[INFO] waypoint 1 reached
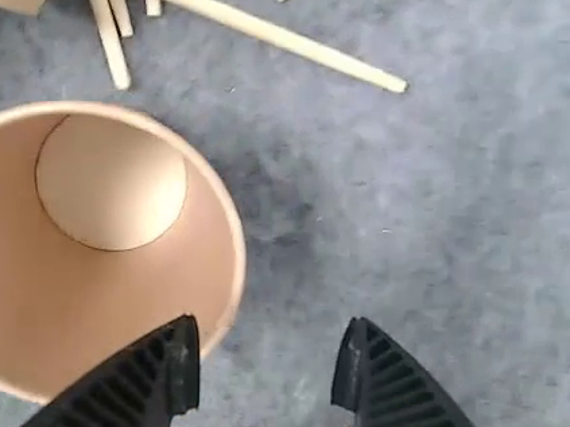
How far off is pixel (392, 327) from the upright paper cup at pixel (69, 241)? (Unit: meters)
0.137
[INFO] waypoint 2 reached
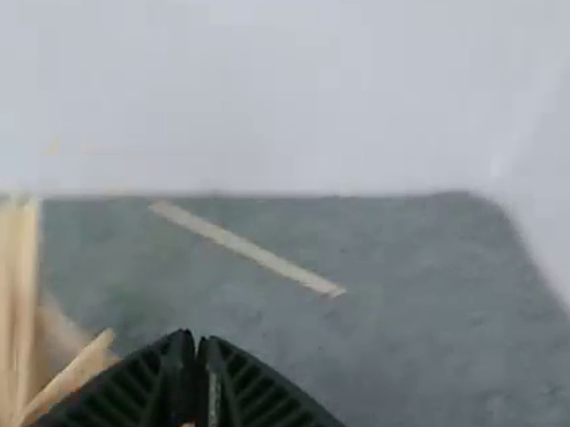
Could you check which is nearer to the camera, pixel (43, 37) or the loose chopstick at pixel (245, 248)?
pixel (43, 37)
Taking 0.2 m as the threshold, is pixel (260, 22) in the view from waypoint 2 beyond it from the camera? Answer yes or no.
Yes
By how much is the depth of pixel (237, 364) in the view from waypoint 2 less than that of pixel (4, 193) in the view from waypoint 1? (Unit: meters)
0.069
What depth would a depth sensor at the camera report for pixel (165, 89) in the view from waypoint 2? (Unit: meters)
0.515
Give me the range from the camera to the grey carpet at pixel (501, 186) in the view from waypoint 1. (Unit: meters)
0.253
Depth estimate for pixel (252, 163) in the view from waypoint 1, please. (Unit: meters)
0.231
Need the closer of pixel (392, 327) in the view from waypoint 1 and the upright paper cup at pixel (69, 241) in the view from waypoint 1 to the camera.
upright paper cup at pixel (69, 241) in the view from waypoint 1
